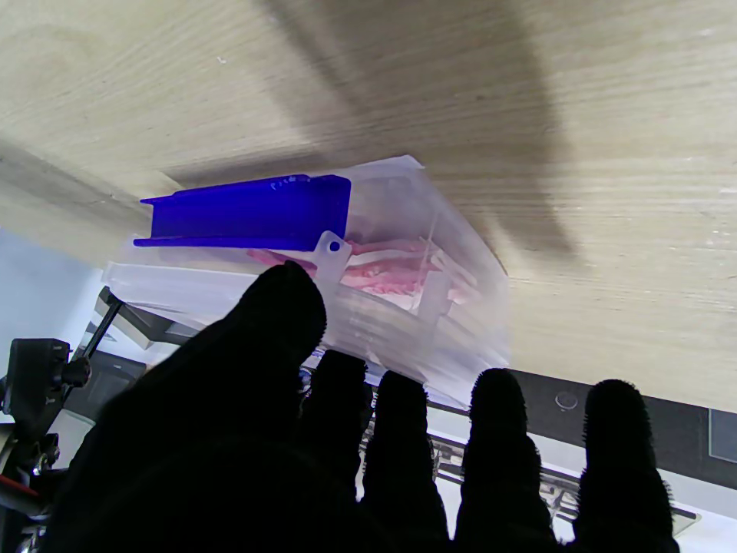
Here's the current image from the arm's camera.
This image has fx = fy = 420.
What's the camera's distance to the spot at pixel (708,253), in cm?
=> 14.6
What's the depth of the spot at pixel (605,160) in this frame, in cm?
=> 12.2
What's the depth of the spot at pixel (487,263) in this frame, in cm?
=> 19.2
How much distance separates the camera from the spot at pixel (96,218), in cm?
=> 36.7
How much larger is the depth of the spot at pixel (725,439) than that of the spot at pixel (178,100), in cm?
=> 22.7
